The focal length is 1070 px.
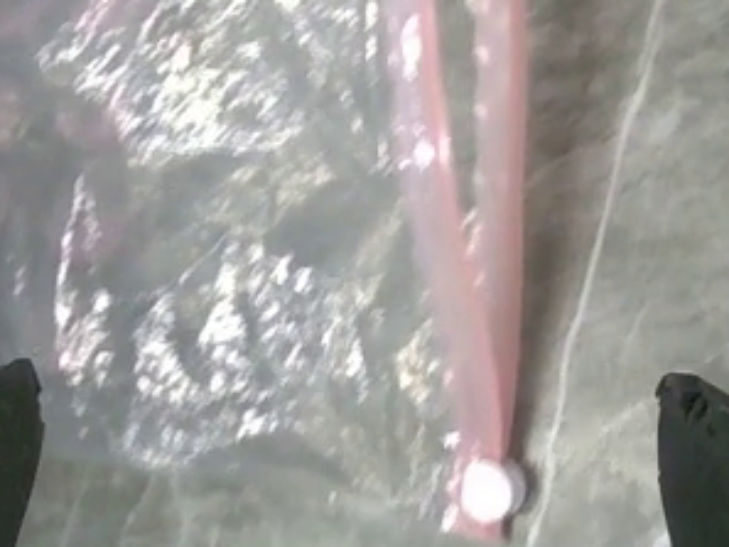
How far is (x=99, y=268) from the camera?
0.37m

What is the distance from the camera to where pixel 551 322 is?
0.28 metres

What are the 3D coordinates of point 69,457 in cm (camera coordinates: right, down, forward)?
(-10.3, 6.4, 37.4)

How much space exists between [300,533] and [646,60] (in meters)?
0.17

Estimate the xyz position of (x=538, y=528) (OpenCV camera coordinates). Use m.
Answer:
(0.046, 0.067, 0.279)

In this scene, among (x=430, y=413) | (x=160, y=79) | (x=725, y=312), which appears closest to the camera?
(x=725, y=312)

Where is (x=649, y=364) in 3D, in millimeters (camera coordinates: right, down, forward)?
(72, 23, 267)

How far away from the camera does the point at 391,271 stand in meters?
0.31

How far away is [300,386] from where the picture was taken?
1.062 ft

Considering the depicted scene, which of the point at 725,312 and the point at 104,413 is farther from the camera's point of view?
the point at 104,413

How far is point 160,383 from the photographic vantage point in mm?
354

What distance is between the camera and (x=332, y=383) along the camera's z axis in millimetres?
318

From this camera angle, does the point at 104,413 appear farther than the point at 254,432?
Yes

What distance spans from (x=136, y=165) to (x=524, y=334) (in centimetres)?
15.6

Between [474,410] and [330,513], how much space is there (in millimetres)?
63

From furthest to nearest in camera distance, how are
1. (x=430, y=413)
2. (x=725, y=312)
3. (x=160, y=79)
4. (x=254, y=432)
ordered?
(x=160, y=79) > (x=254, y=432) > (x=430, y=413) > (x=725, y=312)

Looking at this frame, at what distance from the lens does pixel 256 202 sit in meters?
0.34

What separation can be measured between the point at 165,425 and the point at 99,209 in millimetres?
82

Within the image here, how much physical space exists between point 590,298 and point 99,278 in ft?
0.59

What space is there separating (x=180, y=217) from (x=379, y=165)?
0.08 meters

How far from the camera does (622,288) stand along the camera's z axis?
0.893 feet

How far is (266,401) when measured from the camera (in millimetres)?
330

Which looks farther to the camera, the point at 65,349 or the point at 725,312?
the point at 65,349
